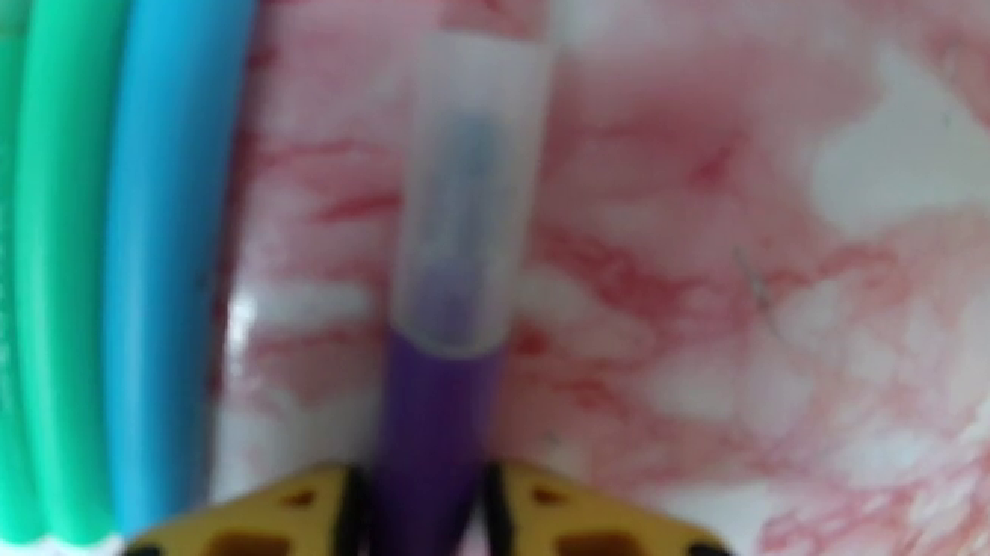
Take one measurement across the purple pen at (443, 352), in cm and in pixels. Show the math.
Physical span ≈ 1.4 cm
Edges: (390, 345), (502, 360)
Span in pixels = √((502 - 390)² + (360 - 345)²) = 113 px
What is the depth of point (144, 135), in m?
0.066
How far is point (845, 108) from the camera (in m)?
0.077
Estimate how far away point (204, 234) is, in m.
0.074
